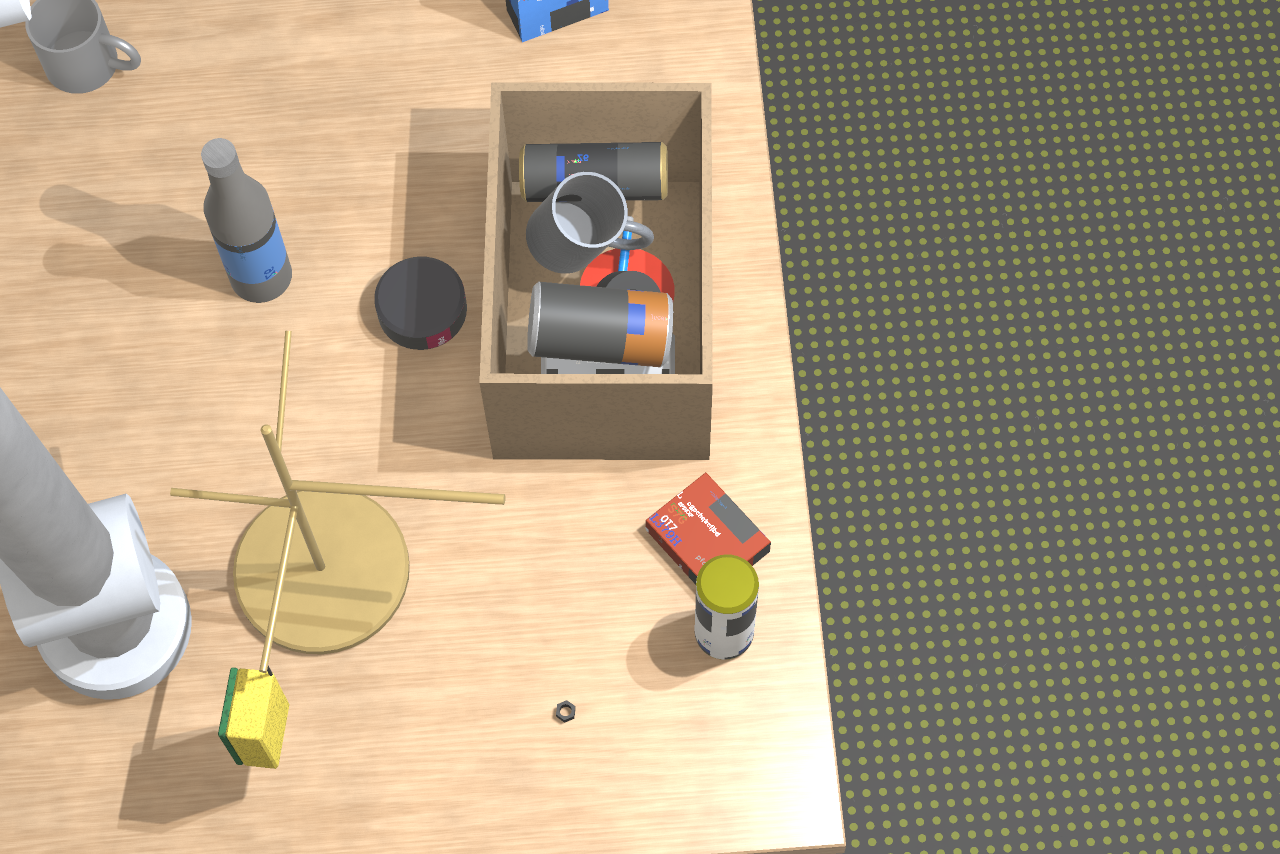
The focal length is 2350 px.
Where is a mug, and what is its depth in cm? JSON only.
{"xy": [76, 45], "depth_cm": 234.6}
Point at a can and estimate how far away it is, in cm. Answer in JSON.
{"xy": [726, 606], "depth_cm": 196.6}
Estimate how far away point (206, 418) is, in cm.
218.7
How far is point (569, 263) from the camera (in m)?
2.12
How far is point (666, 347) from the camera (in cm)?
204.7
